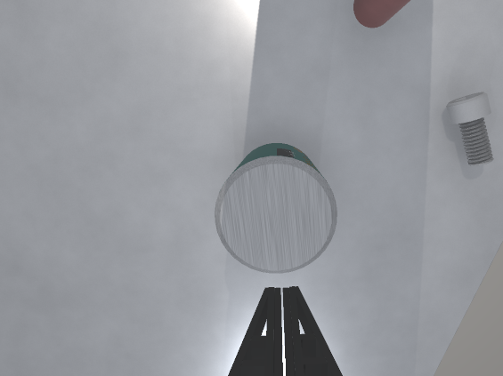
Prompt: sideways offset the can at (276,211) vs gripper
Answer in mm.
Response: 2 mm to the left

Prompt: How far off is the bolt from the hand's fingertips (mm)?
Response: About 242 mm

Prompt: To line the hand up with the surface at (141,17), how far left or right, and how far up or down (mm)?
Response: 112 mm to the left / 129 mm up

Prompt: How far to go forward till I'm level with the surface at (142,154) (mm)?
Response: About 197 mm

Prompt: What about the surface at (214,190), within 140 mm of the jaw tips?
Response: No

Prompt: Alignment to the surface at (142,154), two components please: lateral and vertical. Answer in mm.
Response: 121 mm to the left / 16 mm up

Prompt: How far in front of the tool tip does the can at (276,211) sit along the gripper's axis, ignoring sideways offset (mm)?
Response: About 85 mm

